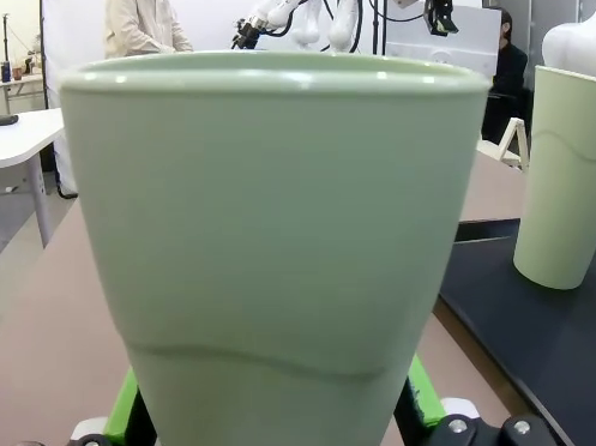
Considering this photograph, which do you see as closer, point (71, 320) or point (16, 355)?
point (16, 355)

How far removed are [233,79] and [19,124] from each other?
3.766 ft

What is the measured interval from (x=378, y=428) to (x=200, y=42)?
124.77 inches

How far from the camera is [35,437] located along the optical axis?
159mm

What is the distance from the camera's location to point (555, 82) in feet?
0.791

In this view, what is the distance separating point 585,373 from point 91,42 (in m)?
3.053

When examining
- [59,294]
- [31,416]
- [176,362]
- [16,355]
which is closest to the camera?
[176,362]

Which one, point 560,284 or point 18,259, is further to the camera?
point 18,259

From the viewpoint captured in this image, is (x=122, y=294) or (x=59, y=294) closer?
(x=122, y=294)

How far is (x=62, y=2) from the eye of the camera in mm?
2312

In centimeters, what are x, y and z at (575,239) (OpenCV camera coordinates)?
(19.8, 1.1, 26.7)

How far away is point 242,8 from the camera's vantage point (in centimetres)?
290.0

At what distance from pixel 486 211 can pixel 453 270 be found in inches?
5.91

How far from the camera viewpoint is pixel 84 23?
2432mm

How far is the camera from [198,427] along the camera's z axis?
7.9 centimetres

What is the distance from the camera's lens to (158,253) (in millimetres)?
60

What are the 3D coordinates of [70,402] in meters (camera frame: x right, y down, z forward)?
(-0.112, 0.090, 0.183)

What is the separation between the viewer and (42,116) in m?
1.001

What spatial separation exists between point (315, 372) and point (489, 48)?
2.285 m

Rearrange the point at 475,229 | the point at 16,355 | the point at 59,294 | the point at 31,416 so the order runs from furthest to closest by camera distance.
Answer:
the point at 475,229 > the point at 59,294 > the point at 16,355 > the point at 31,416

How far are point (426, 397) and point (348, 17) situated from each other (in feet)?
6.589

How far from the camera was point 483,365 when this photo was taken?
22.2 cm

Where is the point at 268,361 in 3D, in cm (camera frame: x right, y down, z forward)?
(-0.5, 2.2, 6.8)
